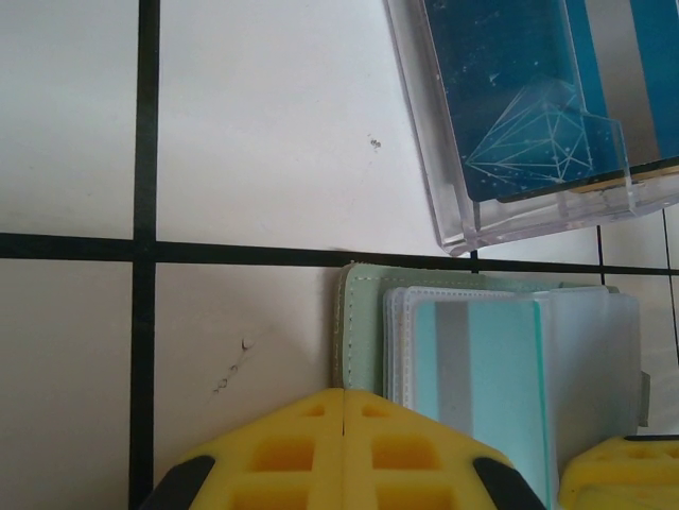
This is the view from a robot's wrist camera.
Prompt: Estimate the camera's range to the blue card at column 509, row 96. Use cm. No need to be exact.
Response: 11 centimeters

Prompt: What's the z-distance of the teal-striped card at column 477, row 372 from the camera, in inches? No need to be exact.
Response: 4 inches

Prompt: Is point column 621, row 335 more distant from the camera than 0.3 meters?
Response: no

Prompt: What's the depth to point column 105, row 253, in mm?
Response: 72 millimeters

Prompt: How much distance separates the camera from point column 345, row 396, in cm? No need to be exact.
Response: 9 centimeters

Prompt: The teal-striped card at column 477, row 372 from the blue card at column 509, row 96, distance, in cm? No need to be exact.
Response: 7 centimeters

